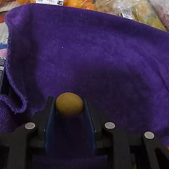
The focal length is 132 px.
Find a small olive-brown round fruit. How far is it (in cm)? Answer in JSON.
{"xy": [69, 104], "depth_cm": 10.7}
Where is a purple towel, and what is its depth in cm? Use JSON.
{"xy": [92, 55], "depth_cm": 18.4}
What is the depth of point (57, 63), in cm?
16.5
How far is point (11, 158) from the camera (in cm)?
4.7
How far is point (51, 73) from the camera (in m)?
0.16
